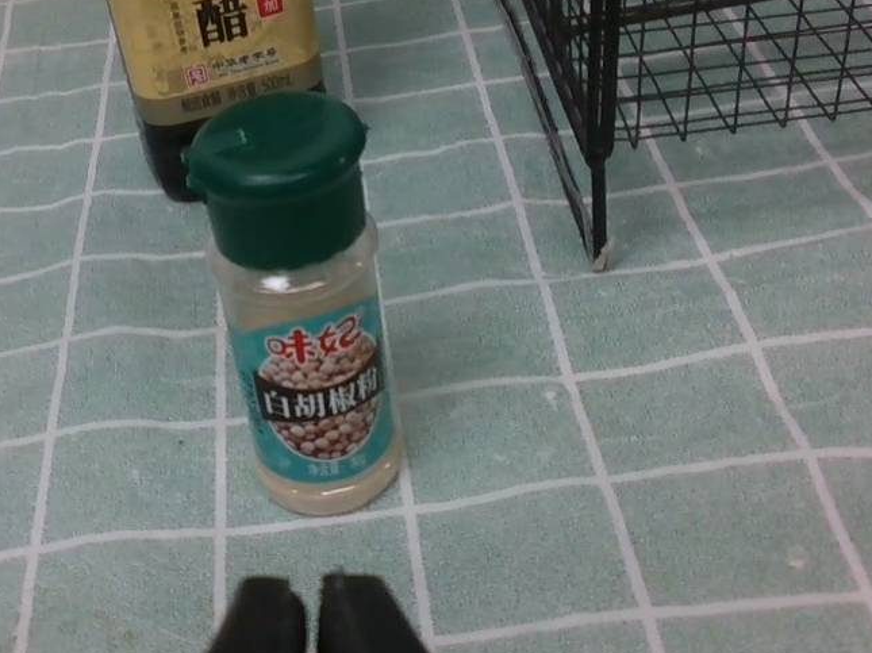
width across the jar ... 3.5 centimetres
